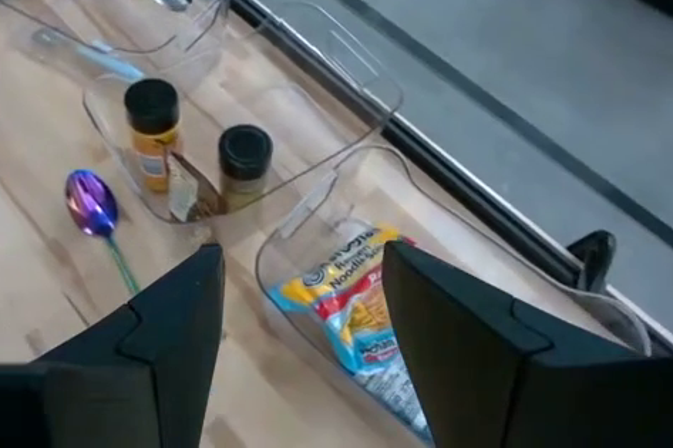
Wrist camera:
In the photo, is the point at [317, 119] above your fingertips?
Yes.
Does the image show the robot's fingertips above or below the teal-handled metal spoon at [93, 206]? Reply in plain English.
In the image, the robot's fingertips are below the teal-handled metal spoon at [93, 206].
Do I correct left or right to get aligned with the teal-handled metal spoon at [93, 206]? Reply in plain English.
From what I can see, left.
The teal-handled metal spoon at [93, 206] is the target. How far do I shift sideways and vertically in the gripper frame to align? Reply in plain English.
The gripper should go 17.3 centimetres left and 11.0 centimetres down.
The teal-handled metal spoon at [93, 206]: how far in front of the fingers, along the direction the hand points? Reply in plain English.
Approximately 29.6 centimetres.
